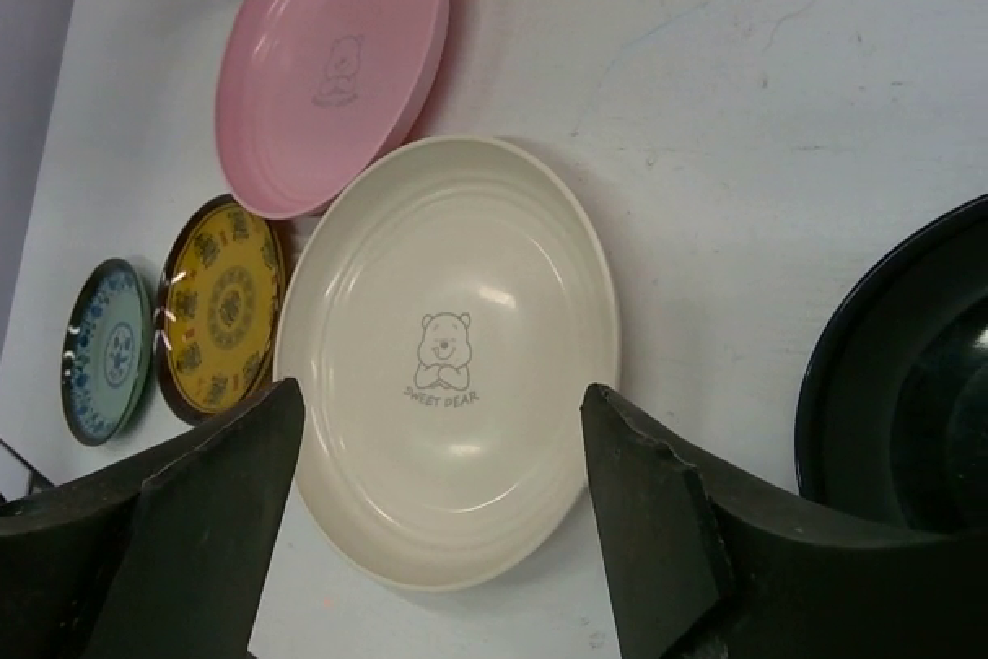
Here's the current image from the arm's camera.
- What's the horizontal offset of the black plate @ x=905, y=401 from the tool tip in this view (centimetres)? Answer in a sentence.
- Measured left/right from the fingertips, the black plate @ x=905, y=401 sits 13.1 cm right.
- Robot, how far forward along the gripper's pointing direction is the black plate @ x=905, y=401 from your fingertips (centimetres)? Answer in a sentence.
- Depth-wise, along the approach, the black plate @ x=905, y=401 lies in front of the fingers by 1.7 cm.
